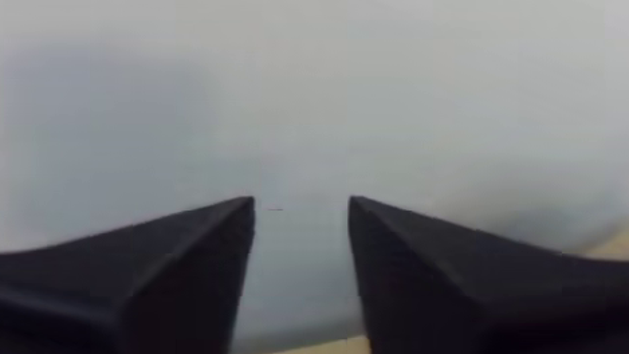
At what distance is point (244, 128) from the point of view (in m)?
0.21

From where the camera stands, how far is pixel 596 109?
0.32 meters

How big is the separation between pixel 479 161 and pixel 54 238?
25.4 cm

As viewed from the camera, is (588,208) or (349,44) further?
(588,208)

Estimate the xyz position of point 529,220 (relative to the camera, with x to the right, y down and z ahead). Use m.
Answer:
(0.181, 0.043, 0.363)

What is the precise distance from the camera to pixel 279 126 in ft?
0.70

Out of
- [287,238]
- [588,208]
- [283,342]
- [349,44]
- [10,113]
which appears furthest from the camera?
[588,208]

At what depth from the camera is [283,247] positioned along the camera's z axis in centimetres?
26.3

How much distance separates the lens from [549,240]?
0.40 m

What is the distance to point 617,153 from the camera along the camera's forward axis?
0.38 m

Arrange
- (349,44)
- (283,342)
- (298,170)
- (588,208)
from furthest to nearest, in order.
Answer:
(588,208), (283,342), (298,170), (349,44)

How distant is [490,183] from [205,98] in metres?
0.21

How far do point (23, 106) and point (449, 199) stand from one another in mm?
253

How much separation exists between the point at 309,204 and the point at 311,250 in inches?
1.43

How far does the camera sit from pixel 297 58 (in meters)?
0.20

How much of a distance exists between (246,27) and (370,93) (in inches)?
2.88

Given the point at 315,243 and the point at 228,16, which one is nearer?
the point at 228,16

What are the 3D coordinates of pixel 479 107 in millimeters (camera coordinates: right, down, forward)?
(98, -38, 260)

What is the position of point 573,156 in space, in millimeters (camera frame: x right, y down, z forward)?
(214, -9, 339)

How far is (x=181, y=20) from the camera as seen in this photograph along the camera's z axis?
16.8cm

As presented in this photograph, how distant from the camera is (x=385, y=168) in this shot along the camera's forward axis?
256mm

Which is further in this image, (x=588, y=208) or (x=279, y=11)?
(x=588, y=208)

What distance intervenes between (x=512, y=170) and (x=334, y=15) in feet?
0.63
